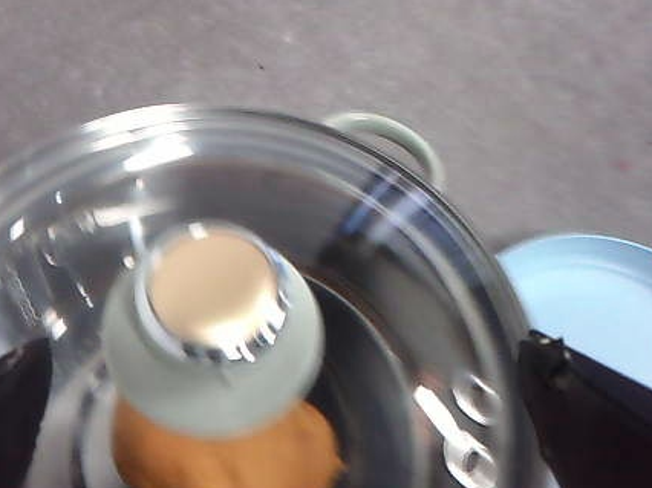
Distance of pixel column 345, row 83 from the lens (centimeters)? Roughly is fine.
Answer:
53 centimeters
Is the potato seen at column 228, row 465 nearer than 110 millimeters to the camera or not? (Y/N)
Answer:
N
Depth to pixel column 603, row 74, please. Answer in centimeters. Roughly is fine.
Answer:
56 centimeters
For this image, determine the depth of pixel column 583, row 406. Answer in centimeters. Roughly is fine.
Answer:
11 centimeters
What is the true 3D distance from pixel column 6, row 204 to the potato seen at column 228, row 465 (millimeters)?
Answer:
139 millimeters
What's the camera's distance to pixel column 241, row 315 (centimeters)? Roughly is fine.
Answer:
21 centimeters
